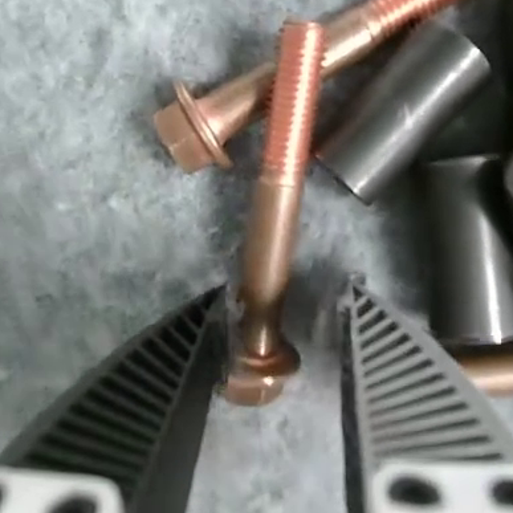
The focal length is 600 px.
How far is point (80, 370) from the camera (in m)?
0.136
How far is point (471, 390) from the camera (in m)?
0.088
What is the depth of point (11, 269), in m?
0.136
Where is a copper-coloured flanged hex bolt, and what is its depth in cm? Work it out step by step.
Pixel: (265, 358)
Endpoints: (258, 403), (309, 22)
Span in the image = √((309 - 258)² + (403 - 22)²) = 384 px
Real span ≈ 7.3 cm
Depth = focal length · real span / span in the image = 600 · 7.3 / 384 = 11.4 cm
